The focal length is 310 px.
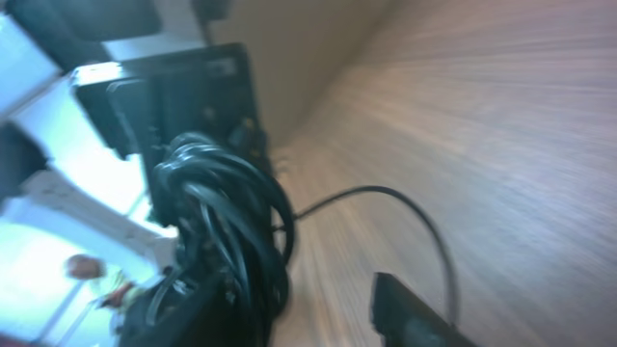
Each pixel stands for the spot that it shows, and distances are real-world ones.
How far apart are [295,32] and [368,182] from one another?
0.582 meters

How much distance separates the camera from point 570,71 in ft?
0.979

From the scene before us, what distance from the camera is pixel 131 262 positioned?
0.397m

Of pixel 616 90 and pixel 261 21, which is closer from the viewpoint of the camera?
pixel 616 90

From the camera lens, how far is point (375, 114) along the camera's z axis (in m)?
0.570

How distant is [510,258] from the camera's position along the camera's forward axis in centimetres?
24.5

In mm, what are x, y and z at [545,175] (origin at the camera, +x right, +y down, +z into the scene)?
(202, 3, 261)

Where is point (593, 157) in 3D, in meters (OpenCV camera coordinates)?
(0.222, -0.012, 0.239)

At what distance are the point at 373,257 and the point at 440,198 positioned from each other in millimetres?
102

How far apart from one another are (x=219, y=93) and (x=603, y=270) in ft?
0.856

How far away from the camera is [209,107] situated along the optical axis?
6.62 inches

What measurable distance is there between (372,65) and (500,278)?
22.80 inches

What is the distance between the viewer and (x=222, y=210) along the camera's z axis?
9.9 centimetres

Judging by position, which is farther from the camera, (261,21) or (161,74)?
(261,21)

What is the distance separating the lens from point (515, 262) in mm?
240

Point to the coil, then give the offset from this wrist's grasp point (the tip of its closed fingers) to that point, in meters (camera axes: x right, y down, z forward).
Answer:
(227,208), offset (-0.025, -0.023, 0.004)

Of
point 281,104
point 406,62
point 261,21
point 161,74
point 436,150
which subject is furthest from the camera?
point 281,104

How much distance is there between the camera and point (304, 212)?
573mm
